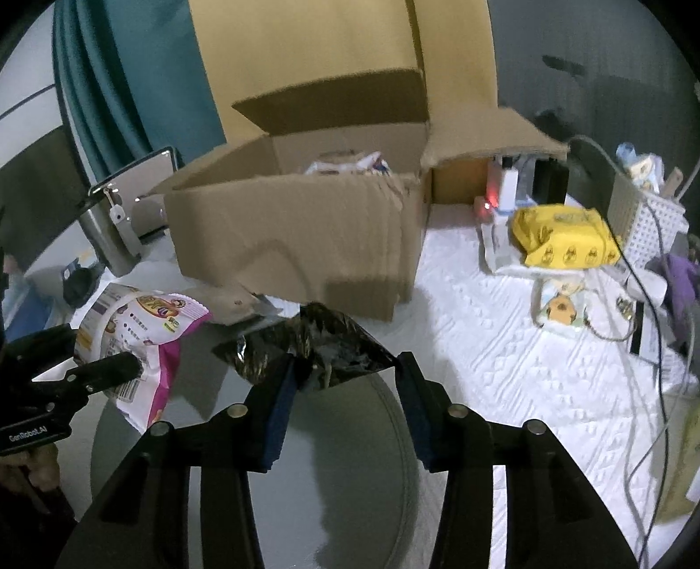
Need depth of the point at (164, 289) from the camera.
~31.9 cm
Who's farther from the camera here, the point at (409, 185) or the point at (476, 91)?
the point at (476, 91)
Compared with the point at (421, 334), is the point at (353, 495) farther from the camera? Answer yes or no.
no
